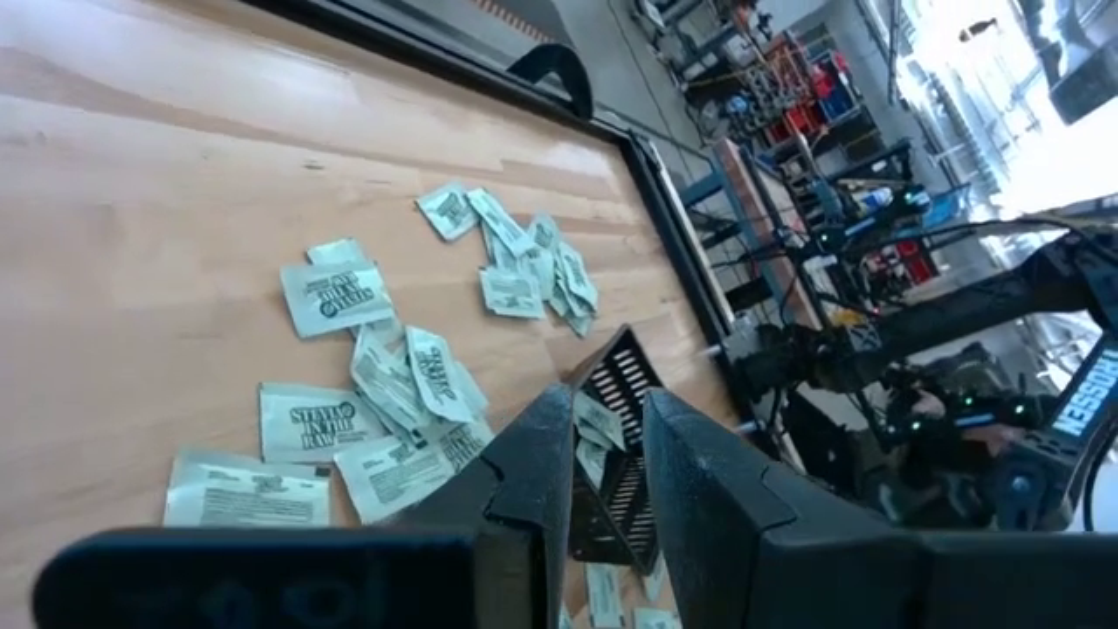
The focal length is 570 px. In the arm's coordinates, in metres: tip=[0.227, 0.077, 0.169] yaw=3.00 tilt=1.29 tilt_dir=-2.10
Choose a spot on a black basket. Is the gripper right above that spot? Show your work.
Black basket: pixel (612, 539)
Where the gripper would land: (175, 594)
Gap right in the image ≈ 0.196 m
Gap up in the image ≈ 0.068 m
Image right, in the arm's axes = (cos(yaw), sin(yaw)) = (cos(3.00), sin(3.00)) = (-0.990, 0.141)
Image up, in the arm's axes = (-sin(yaw), cos(yaw)) = (-0.141, -0.990)
Move = gap right · image right + gap up · image up = 0.196 · (-0.990, 0.141) + 0.068 · (-0.141, -0.990) = (-0.204, -0.040) m
Goal = tip + move = (0.227, 0.077) + (-0.204, -0.040) = (0.023, 0.037) m
Length of the move = √((-0.204)² + (-0.040)²) = 0.208 m
Lined up (within 0.02 m)? 0.208 ≥ 0.02, so no
